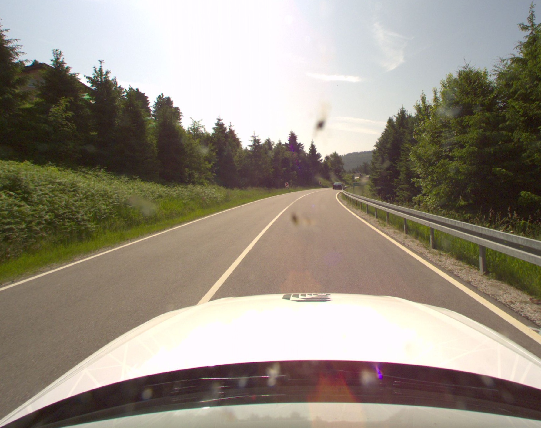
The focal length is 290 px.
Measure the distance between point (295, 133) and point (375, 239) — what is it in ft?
242

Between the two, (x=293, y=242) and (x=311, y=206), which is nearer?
(x=293, y=242)

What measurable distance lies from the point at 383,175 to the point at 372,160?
606 centimetres

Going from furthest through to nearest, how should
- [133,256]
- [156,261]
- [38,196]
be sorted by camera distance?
[38,196] > [133,256] > [156,261]

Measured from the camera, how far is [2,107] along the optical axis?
16.9 m

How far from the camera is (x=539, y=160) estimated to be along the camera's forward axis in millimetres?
9813

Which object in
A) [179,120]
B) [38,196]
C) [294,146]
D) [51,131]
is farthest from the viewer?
[294,146]

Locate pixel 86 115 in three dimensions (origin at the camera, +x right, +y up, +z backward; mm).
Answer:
(-12367, 6714, -20935)

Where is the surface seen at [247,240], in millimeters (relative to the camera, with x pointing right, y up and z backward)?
(-558, -666, -8014)

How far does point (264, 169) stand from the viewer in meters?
46.3

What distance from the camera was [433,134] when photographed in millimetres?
17020

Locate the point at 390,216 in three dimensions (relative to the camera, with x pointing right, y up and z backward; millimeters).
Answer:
(4791, -85, -11296)

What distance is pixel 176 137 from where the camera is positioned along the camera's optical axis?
81.7 ft

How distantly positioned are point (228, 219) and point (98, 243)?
536 cm

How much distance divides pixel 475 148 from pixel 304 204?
1081 cm

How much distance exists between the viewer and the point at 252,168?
4664 centimetres

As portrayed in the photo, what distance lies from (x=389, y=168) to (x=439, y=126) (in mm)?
18261

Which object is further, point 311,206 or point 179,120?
point 179,120

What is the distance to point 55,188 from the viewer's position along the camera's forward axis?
11562mm

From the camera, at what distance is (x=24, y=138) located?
17.2 m

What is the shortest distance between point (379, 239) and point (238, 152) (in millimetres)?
40240

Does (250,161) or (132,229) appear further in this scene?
(250,161)

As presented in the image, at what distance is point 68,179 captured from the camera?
12.5 metres
